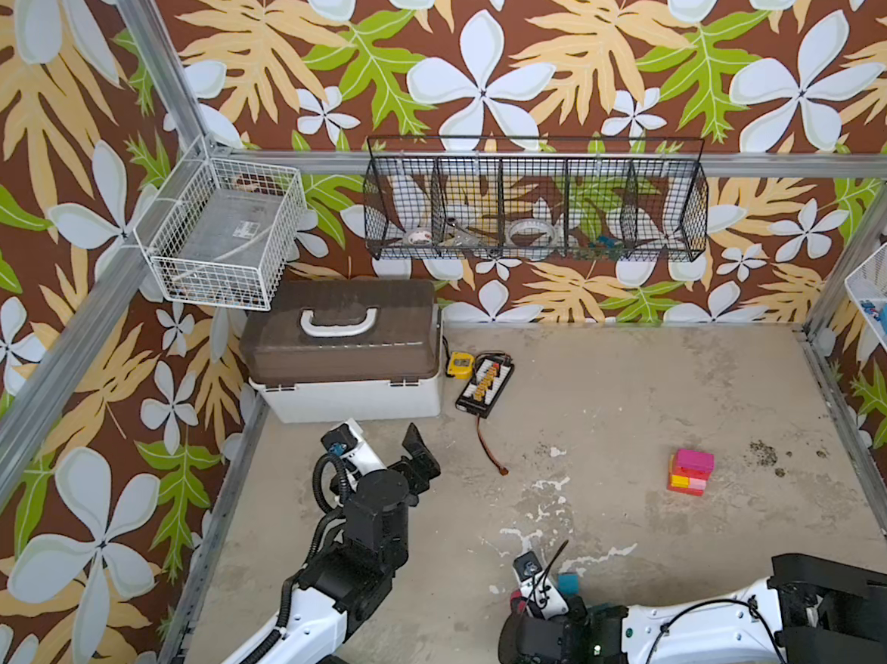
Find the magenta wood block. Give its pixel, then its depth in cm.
(698, 474), 94.0 cm
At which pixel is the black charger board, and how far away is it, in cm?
(494, 369), 112.8 cm
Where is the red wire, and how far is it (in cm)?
(503, 469), 100.1 cm
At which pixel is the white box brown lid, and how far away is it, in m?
(387, 343), 0.890 m
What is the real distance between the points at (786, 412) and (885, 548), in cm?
28.8
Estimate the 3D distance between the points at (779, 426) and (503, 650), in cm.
71.3
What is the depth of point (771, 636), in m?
0.457
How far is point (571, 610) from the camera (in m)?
0.756
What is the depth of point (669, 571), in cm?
89.7
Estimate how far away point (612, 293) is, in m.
1.203
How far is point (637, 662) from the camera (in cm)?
55.2
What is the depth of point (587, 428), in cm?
106.3
